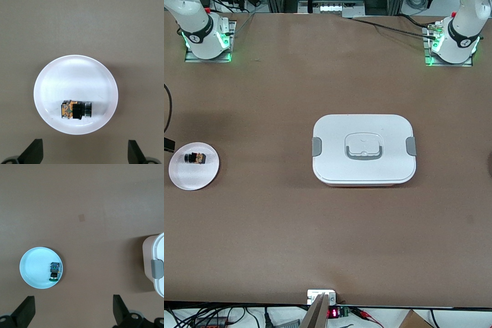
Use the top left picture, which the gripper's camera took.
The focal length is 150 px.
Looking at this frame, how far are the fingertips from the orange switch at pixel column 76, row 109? 6.1in
